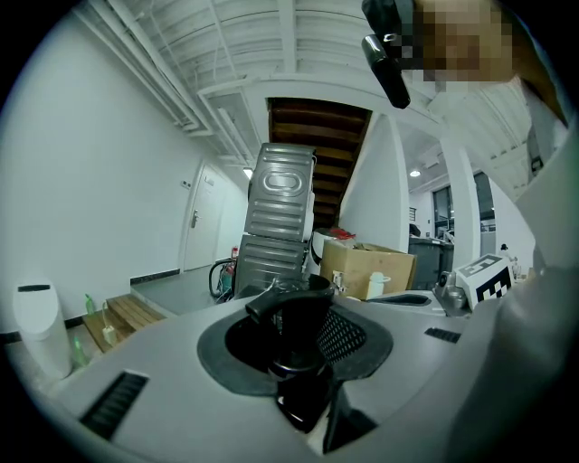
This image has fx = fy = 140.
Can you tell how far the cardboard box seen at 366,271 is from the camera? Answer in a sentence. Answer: The camera sees the cardboard box seen at 366,271 at a depth of 2.5ft.
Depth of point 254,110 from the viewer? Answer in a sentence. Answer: Point 254,110 sits 4.6ft from the camera.
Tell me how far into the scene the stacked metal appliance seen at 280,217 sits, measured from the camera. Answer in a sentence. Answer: In camera coordinates, the stacked metal appliance seen at 280,217 has a depth of 3.5ft.
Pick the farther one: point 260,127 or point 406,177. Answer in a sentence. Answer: Of point 260,127 and point 406,177, the one with the larger depth is point 260,127.
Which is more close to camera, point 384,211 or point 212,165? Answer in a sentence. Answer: Of point 384,211 and point 212,165, the one in front from the camera's view is point 384,211.
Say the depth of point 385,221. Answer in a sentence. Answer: The camera is separated from point 385,221 by 4.0ft.
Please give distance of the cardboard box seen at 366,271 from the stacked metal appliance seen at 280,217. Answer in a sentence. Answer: distance from the cardboard box seen at 366,271 to the stacked metal appliance seen at 280,217 is roughly 2.4ft
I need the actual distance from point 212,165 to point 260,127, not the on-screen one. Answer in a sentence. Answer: In the real scene, point 212,165 and point 260,127 are separated by 4.5ft, point to point.
